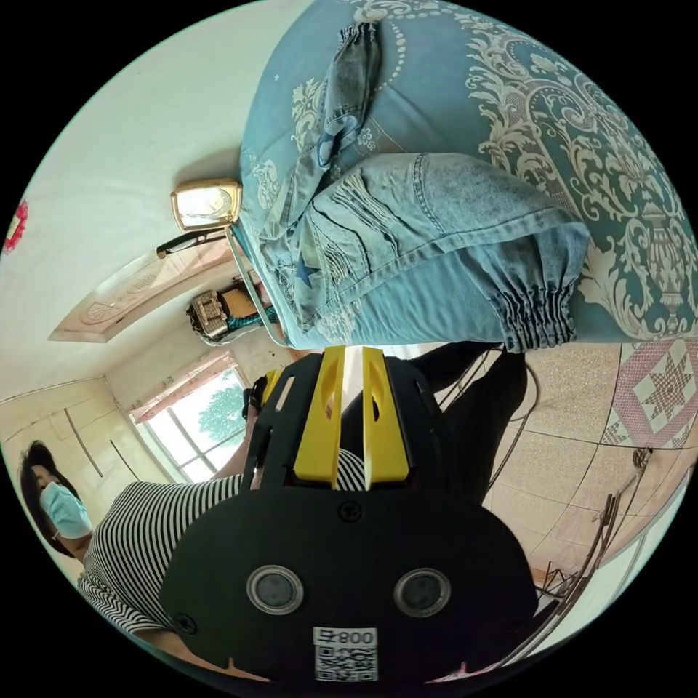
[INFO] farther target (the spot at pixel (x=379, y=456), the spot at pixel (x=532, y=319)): spot at pixel (x=532, y=319)
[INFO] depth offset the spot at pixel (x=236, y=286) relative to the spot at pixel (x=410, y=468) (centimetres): 232.1
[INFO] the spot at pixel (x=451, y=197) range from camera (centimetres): 15.7
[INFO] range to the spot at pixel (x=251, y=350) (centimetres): 297.0
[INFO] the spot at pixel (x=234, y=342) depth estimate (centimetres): 280.1
